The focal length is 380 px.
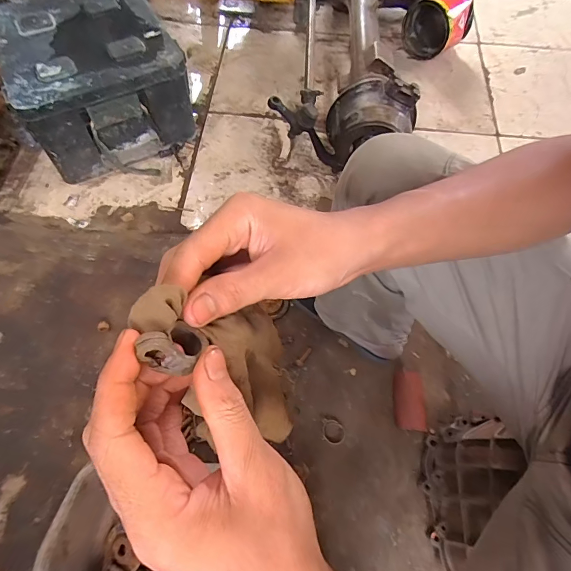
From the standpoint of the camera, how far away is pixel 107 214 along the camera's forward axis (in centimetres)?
88.3

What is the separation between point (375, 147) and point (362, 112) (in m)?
0.477

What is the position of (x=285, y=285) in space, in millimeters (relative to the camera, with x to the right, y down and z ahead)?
(0, 0, 202)

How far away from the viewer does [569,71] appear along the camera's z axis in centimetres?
115.1

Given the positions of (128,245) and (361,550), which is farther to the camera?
(128,245)

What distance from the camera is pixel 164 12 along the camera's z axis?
3.900ft

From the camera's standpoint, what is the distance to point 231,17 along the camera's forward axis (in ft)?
4.011

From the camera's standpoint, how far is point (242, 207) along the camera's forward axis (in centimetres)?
20.1

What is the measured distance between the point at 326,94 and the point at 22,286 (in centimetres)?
94.6

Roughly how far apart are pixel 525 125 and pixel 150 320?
4.105 ft

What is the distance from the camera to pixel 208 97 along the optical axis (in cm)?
108.2

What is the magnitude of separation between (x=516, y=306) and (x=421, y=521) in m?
0.468

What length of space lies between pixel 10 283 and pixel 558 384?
936 millimetres

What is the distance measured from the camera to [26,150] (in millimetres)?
934

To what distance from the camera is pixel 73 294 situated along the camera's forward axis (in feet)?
2.531

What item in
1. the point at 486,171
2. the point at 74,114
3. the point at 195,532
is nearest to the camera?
the point at 195,532

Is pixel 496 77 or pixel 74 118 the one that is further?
pixel 496 77

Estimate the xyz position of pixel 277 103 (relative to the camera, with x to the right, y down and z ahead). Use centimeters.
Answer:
(-1.9, -41.1, 84.6)

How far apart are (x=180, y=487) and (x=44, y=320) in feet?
2.439

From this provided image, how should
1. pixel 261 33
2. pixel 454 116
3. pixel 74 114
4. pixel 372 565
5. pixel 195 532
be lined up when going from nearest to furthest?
pixel 195 532 < pixel 372 565 < pixel 74 114 < pixel 454 116 < pixel 261 33

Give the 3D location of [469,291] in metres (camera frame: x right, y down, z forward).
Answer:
(0.178, 0.005, 0.372)

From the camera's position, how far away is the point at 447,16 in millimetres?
1054

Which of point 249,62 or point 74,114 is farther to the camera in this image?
point 249,62
